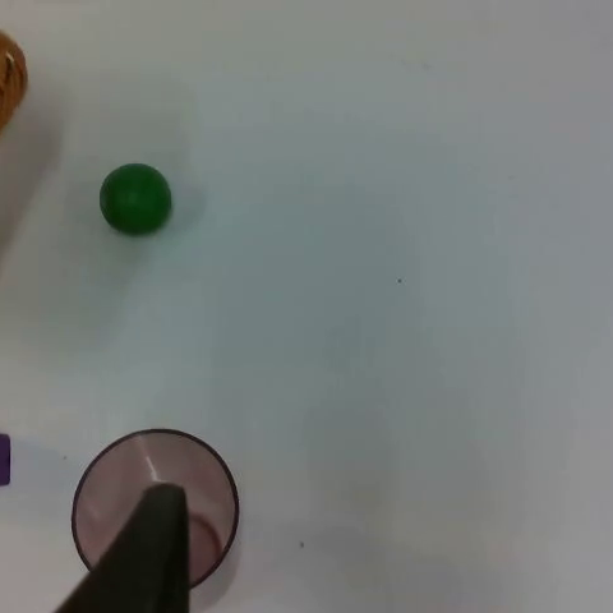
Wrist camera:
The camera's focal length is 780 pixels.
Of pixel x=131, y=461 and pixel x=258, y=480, pixel x=258, y=480 is lower.
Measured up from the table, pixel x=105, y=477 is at 85 mm.
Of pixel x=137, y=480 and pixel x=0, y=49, pixel x=0, y=49 is higher.
